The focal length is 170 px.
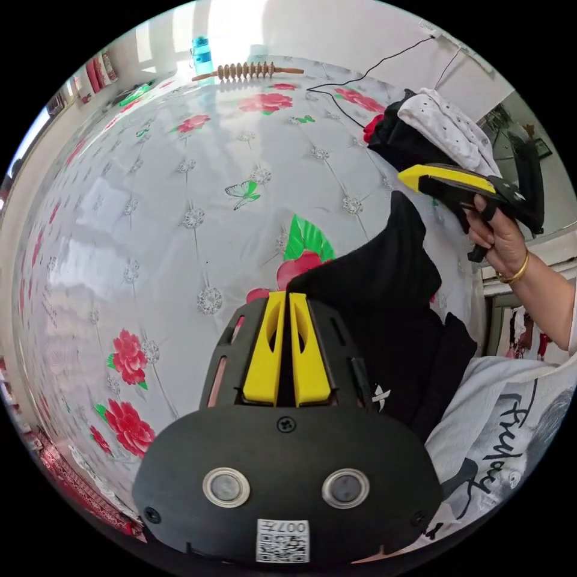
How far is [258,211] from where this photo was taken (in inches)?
8.73

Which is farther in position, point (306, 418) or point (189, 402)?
point (189, 402)

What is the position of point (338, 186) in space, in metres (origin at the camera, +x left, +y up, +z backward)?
(-0.080, 0.178, -0.242)

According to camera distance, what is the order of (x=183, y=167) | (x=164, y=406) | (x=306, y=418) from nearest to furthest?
(x=306, y=418)
(x=164, y=406)
(x=183, y=167)

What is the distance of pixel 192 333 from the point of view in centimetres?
19.5

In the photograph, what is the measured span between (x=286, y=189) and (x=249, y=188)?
2.28 inches

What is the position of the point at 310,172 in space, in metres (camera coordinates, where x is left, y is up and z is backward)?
(-0.033, 0.200, -0.239)

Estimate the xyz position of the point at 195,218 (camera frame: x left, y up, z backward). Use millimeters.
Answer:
(138, 109, -211)

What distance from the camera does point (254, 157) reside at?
0.23 meters

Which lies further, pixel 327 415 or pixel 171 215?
pixel 171 215

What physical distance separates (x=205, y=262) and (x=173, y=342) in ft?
0.39

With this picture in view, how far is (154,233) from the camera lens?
20.1 centimetres

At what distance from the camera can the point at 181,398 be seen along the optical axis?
18.1 cm

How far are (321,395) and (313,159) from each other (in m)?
0.34

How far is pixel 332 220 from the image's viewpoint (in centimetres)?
23.2

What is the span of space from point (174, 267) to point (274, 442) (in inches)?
9.36

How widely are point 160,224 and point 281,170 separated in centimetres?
21.2

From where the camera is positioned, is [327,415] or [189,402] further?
[189,402]

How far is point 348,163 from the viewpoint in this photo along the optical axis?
252 mm

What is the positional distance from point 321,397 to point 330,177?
12.02 inches

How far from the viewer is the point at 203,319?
0.653 ft

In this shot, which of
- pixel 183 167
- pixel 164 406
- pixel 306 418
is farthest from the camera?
pixel 183 167

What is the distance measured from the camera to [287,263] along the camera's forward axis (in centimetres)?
21.8
